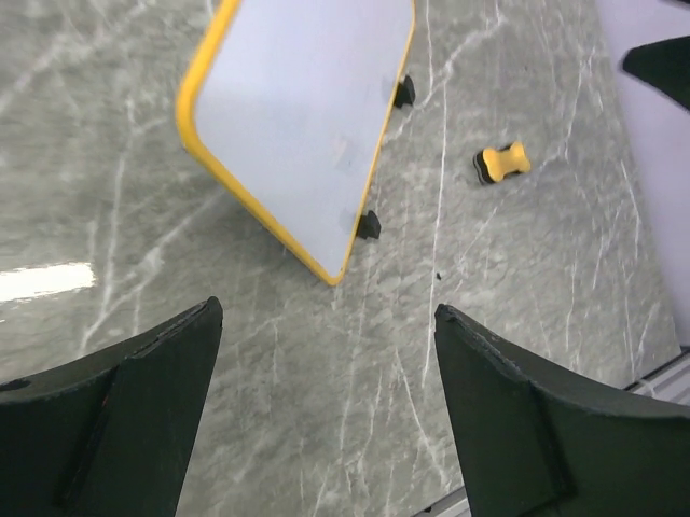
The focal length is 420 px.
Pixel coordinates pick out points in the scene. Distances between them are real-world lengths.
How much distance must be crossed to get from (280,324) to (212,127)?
0.192 meters

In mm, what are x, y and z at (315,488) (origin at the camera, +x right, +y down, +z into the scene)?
(-22, 182, 335)

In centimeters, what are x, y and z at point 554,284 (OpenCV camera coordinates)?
(26.0, 2.9, 51.6)

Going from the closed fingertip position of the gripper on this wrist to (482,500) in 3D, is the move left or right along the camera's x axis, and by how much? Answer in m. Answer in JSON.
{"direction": "right", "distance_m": 0.039}

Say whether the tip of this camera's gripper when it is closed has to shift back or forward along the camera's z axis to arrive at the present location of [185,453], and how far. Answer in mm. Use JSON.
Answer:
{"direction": "back", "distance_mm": 31}

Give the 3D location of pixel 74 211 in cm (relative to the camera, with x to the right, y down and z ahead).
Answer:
(-18.1, -3.3, 28.1)

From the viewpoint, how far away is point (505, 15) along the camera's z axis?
1.790 ft

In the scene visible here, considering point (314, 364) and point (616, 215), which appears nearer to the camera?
point (314, 364)

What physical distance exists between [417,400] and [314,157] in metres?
0.246

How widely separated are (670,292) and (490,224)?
402 mm

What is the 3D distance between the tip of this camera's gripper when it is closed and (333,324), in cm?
21.7

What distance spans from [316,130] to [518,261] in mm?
319

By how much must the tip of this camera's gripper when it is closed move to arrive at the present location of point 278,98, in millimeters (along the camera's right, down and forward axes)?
(-30, -107, 81)

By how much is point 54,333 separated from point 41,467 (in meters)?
0.247

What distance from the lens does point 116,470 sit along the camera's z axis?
8.2 cm

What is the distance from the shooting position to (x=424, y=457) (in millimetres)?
389

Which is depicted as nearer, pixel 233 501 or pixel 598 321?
pixel 233 501

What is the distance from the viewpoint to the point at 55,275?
10.67 inches

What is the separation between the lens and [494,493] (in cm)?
9.1

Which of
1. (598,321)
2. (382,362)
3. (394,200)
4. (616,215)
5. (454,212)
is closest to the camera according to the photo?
(382,362)

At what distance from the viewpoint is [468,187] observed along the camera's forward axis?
466 mm

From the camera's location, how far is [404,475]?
37.6 cm

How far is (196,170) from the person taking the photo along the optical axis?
0.324 metres

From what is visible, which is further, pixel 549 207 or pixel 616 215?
pixel 616 215

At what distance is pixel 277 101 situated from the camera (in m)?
0.230

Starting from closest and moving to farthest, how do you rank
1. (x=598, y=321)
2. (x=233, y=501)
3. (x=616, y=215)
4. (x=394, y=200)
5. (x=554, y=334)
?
(x=233, y=501)
(x=394, y=200)
(x=554, y=334)
(x=598, y=321)
(x=616, y=215)

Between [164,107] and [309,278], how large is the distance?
0.175m
